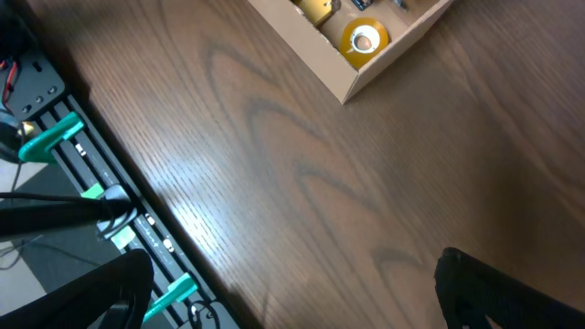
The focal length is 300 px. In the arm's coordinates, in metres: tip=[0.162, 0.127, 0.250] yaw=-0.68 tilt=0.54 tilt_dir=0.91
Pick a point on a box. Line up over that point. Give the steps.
Box: pixel (313, 42)
Going straight down, the gripper lands at: (293, 216)
Offset right in the image ≈ 0.021 m
Offset up in the image ≈ 0.175 m
Image right, in the arm's axes = (cos(yaw), sin(yaw)) = (cos(-0.68), sin(-0.68)) = (0.778, -0.629)
Image up, in the arm's axes = (-sin(yaw), cos(yaw)) = (0.629, 0.778)
Move = offset right * image right + offset up * image up = 0.021 * (0.778, -0.629) + 0.175 * (0.629, 0.778) = (0.126, 0.123) m
New position = tip + move = (0.162, 0.127) + (0.126, 0.123) = (0.288, 0.250) m
Distance to move = sqrt(0.126^2 + 0.123^2) = 0.176 m
Lined up already (within 0.02 m)? 0.176 >= 0.02, so no
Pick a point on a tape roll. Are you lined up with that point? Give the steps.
Tape roll: pixel (366, 39)
Going straight down, the gripper lands at: (293, 216)
Offset right in the image ≈ 0.090 m
Offset up in the image ≈ 0.212 m
Image right, in the arm's axes = (cos(yaw), sin(yaw)) = (cos(-0.68), sin(-0.68)) = (0.778, -0.629)
Image up, in the arm's axes = (-sin(yaw), cos(yaw)) = (0.629, 0.778)
Move = offset right * image right + offset up * image up = 0.090 * (0.778, -0.629) + 0.212 * (0.629, 0.778) = (0.203, 0.108) m
New position = tip + move = (0.162, 0.127) + (0.203, 0.108) = (0.365, 0.235) m
Distance to move = sqrt(0.203^2 + 0.108^2) = 0.230 m
Lined up (within 0.02 m)? 0.230 >= 0.02, so no
